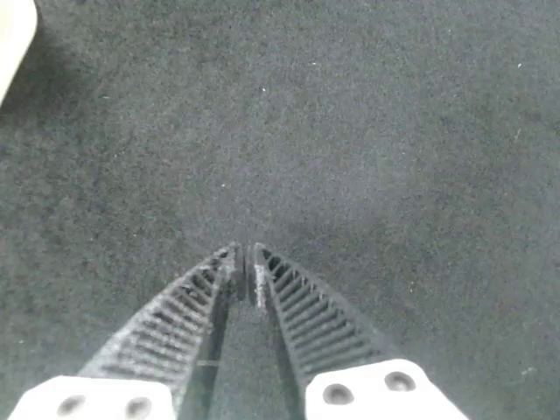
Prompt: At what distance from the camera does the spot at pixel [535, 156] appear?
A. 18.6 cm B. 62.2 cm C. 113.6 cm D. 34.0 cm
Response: A. 18.6 cm

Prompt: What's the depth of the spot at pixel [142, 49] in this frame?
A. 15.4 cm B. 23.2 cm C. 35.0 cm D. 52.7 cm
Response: A. 15.4 cm

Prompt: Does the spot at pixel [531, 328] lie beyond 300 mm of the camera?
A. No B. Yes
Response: A. No

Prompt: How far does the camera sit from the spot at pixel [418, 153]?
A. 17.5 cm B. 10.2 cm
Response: A. 17.5 cm

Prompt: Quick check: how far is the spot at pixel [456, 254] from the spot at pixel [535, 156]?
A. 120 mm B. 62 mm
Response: B. 62 mm

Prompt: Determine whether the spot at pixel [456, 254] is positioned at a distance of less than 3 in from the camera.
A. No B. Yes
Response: A. No

